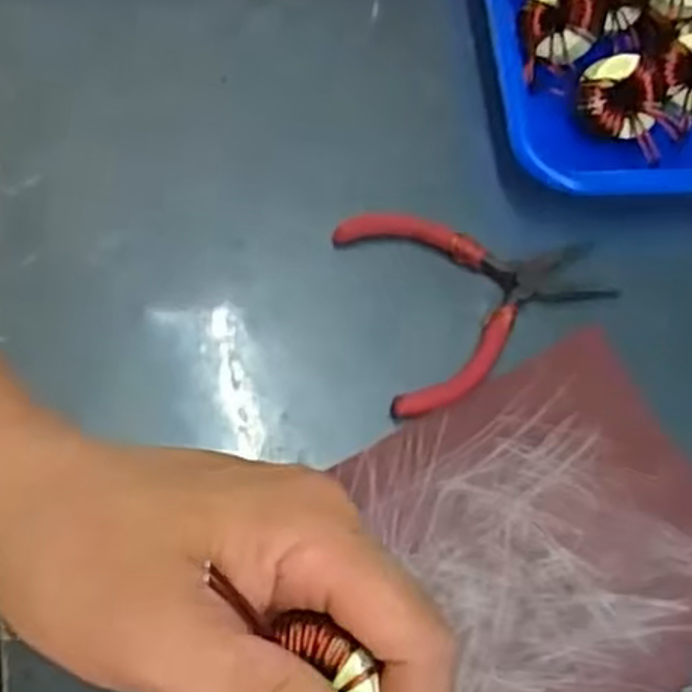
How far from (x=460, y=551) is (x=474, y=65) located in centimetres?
24.1

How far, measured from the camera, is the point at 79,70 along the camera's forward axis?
0.459 meters

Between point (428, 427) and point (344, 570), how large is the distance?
0.557ft

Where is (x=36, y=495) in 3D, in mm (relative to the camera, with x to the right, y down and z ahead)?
(-78, 38, 244)

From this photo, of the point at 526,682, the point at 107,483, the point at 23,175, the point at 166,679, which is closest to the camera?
the point at 166,679

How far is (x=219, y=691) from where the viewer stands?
0.220 meters

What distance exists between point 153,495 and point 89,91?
0.896ft

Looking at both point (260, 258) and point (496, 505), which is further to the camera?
point (260, 258)

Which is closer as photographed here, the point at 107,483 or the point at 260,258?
the point at 107,483

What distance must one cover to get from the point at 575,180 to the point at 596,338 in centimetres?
7.1

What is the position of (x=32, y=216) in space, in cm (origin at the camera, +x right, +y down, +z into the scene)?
(-13.7, -5.7, 42.2)

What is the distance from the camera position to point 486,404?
0.411 metres

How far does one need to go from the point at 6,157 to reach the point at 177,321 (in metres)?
0.104

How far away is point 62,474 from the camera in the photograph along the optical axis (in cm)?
24.8

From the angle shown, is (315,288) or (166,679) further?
(315,288)

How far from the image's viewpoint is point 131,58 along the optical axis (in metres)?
0.468

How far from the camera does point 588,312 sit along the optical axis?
17.34 inches

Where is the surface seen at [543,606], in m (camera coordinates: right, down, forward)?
(0.077, 0.102, 0.383)

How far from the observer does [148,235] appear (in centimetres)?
43.4

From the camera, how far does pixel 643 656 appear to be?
0.378 m

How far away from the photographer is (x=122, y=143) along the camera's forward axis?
1.455 feet

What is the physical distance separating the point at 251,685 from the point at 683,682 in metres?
0.223

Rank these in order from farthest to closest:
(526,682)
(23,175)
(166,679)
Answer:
(23,175) > (526,682) > (166,679)
